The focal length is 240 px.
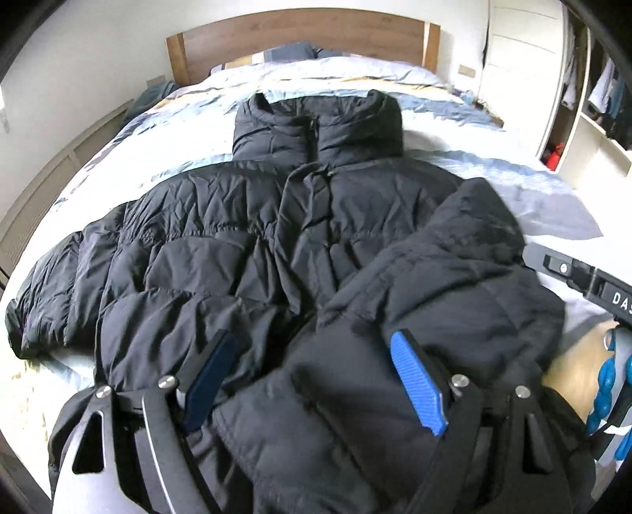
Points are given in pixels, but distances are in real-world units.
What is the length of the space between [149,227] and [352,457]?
0.297 metres

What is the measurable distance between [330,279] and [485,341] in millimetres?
137

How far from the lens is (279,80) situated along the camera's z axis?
0.943 m

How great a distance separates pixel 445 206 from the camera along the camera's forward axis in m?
0.204

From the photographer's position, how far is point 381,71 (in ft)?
3.115

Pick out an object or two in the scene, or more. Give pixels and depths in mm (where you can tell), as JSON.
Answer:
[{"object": "large black puffer jacket", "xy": [276, 245], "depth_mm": 236}, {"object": "wooden headboard", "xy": [300, 35]}]

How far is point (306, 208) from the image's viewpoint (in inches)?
10.33

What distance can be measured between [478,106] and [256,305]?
2011 millimetres

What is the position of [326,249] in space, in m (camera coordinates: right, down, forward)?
(0.012, -0.016, 0.235)

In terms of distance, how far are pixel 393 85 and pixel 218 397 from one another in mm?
1297

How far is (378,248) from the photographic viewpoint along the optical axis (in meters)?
0.235

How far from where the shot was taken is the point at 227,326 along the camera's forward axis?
15.7 cm

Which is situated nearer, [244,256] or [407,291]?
[407,291]

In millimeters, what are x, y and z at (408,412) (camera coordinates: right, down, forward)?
(50, 77, 104)

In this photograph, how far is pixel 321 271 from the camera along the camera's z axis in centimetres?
21.9

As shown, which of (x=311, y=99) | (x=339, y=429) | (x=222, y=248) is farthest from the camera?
(x=311, y=99)

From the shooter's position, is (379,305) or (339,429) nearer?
(339,429)

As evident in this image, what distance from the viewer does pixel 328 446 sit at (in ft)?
0.331
